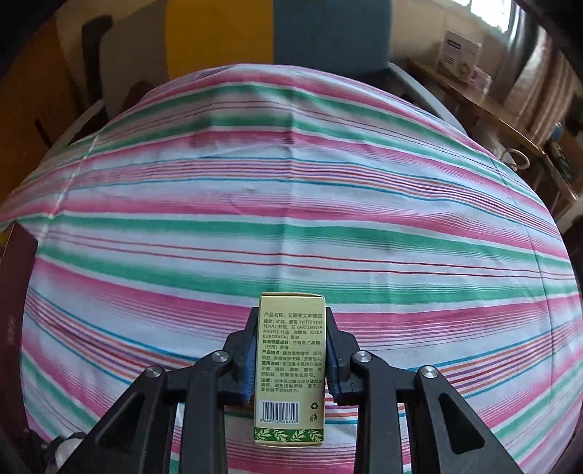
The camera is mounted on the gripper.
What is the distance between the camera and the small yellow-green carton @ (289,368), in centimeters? 8.5 cm
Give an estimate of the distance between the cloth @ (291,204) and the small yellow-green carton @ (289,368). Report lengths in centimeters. 12.2 cm
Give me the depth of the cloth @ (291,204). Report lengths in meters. 0.171 m
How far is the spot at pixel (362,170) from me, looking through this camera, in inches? 7.5 in
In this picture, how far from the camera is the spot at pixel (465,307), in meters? 0.130 m
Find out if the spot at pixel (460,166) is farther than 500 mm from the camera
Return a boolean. false
